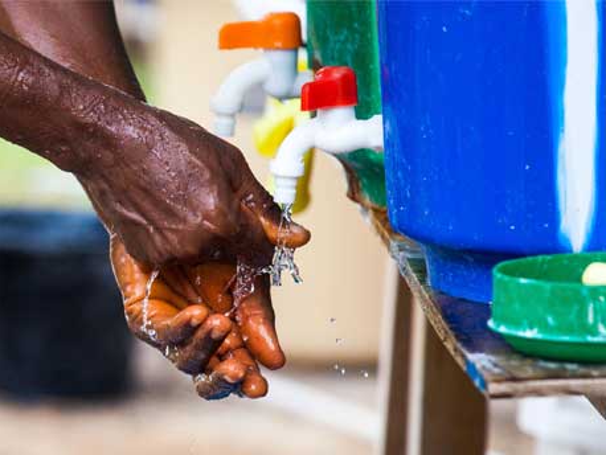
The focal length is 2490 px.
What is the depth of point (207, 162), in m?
1.79
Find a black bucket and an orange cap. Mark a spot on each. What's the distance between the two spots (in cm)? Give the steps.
Black bucket: pixel (40, 304), depth ≈ 364.9 cm
Orange cap: pixel (262, 33), depth ≈ 202.5 cm
Offset across the image ≈ 32.5 cm
Depth offset = 364.9 - 202.5 = 162.4 cm
Straight-line distance = sqrt(offset across the image^2 + depth offset^2) = sqrt(32.5^2 + 162.4^2) = 165.6 cm
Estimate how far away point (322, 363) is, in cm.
384.5
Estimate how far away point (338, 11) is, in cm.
198.2
